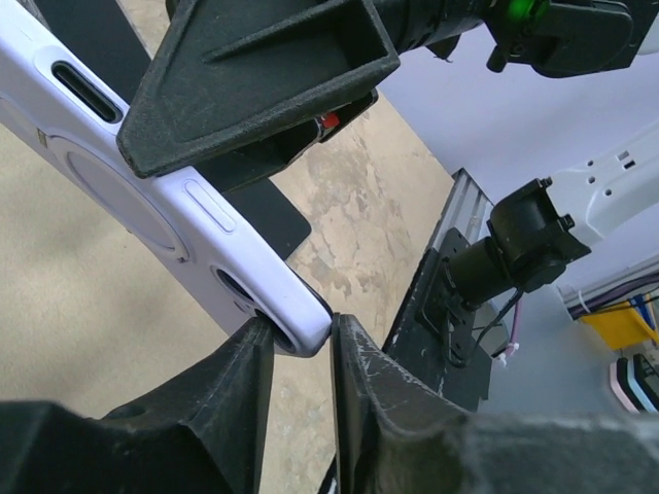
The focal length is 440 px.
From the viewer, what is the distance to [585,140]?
2.126 feet

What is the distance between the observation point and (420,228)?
548mm

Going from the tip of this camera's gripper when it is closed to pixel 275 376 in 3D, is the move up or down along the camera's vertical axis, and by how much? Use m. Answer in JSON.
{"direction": "down", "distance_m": 0.060}

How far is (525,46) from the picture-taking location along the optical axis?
8.73 inches

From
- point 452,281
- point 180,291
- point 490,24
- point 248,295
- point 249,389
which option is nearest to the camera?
point 249,389

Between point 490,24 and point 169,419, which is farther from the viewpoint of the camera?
point 490,24

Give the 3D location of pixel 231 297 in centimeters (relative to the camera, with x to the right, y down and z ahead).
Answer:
(-3.1, 1.6, 13.8)

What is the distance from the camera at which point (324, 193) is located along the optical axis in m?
0.442

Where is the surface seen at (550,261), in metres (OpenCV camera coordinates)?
(0.206, 0.014, 0.412)

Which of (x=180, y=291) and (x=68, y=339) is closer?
(x=68, y=339)

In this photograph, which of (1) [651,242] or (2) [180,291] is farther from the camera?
(1) [651,242]

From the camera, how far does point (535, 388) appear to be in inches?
20.76

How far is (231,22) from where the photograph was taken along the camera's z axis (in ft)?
0.405

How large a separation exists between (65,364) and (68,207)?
0.094 m

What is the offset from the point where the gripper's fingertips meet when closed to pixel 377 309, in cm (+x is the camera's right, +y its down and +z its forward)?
(5.3, 3.1, 25.9)

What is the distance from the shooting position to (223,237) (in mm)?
120

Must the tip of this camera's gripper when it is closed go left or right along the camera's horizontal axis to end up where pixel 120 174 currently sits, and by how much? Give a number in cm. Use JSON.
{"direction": "left", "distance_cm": 4.7}

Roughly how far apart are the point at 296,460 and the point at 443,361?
200mm

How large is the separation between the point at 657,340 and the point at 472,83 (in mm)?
534

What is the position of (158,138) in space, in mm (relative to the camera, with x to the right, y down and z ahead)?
(-43, -27, 111)

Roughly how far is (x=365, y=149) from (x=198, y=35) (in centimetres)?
44.3

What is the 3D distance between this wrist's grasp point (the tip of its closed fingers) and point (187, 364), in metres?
0.139

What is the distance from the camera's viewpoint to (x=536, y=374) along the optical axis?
0.549 m

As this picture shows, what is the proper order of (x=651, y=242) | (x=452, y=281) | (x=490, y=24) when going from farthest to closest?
1. (x=651, y=242)
2. (x=452, y=281)
3. (x=490, y=24)

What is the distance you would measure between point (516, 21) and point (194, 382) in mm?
223

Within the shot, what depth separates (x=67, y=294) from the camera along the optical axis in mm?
232

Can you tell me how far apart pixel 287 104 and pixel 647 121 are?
67.2 centimetres
